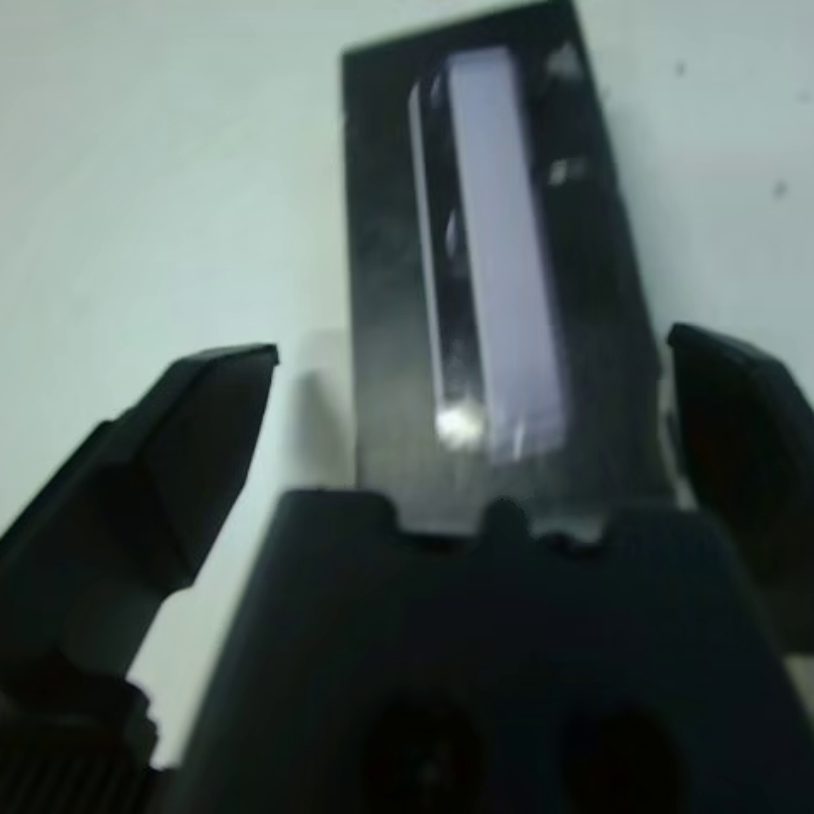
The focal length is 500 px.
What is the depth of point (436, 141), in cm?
11.4
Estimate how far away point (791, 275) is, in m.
0.12
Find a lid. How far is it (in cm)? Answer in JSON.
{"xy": [494, 304], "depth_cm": 10.4}
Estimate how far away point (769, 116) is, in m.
0.13
